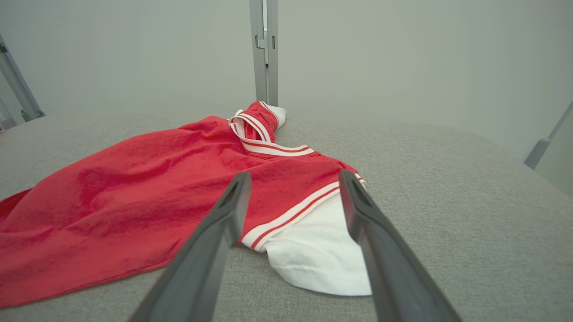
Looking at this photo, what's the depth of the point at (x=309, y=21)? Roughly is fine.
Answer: 636 mm
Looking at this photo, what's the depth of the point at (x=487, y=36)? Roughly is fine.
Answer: 594 mm
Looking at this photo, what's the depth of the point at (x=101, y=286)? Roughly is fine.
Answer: 182 mm
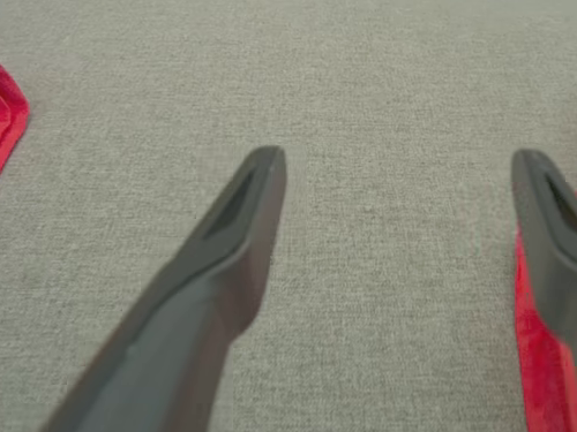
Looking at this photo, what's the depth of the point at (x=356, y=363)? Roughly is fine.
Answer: 206 mm
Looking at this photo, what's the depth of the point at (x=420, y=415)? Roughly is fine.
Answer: 194 mm
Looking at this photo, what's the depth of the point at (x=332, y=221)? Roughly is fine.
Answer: 247 mm
